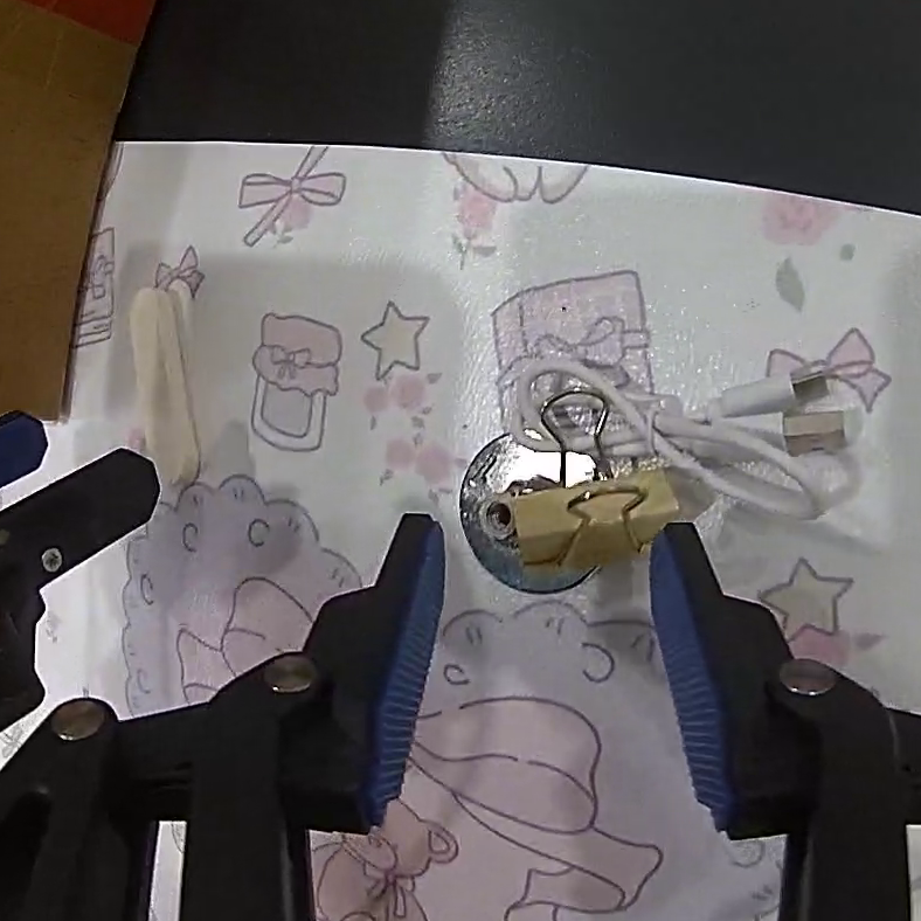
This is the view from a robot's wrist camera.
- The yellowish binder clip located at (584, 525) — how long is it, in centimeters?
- 3.3 cm
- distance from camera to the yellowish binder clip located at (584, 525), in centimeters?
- 14.0 cm
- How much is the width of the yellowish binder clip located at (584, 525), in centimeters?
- 1.8 cm
